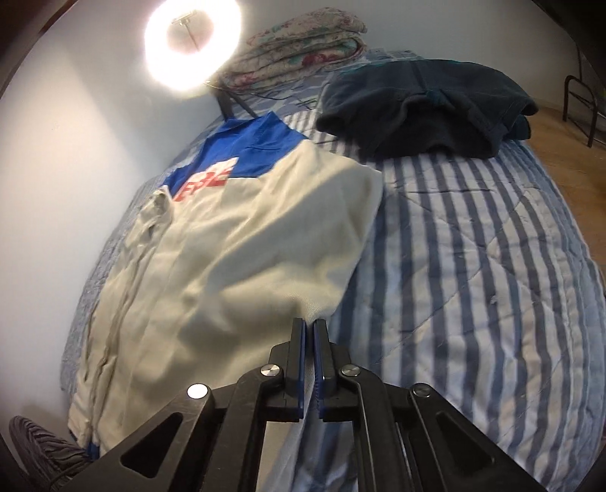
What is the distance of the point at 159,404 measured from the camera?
162 millimetres

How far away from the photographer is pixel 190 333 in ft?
0.61

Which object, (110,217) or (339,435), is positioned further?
(110,217)

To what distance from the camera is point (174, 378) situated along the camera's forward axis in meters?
0.17

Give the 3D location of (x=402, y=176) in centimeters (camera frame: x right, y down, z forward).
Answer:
(10.3, -8.4, 21.7)

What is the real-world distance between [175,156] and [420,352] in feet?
2.97

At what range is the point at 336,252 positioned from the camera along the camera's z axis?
0.18 metres

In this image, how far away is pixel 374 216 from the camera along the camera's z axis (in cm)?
20.1

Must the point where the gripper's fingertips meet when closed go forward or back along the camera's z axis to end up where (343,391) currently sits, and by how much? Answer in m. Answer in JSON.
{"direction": "back", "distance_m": 0.058}

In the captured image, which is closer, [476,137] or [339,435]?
[339,435]

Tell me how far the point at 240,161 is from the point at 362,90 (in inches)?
8.64

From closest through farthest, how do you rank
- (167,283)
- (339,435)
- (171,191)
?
(339,435) → (167,283) → (171,191)

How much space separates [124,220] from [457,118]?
0.80 m

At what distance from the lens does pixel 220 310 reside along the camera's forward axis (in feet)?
0.61

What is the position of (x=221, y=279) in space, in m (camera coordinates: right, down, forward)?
(-0.073, 0.020, 0.194)

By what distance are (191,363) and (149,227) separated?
0.874 ft

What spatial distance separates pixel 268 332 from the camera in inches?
6.54

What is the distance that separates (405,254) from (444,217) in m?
0.05

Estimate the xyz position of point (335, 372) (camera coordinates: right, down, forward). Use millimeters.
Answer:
(11, 42, 77)

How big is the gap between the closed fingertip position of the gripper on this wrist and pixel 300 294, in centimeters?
3.4

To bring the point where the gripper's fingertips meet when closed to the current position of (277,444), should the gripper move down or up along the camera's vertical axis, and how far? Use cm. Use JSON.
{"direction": "down", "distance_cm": 8.7}

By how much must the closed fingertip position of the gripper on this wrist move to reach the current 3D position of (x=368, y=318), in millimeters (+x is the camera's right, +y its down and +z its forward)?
(43, 6, 23)

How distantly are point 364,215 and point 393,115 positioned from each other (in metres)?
0.14

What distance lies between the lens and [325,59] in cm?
72.4

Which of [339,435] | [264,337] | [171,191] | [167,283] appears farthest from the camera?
[171,191]

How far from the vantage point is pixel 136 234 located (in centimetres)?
35.1

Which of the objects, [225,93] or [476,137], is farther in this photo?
[225,93]
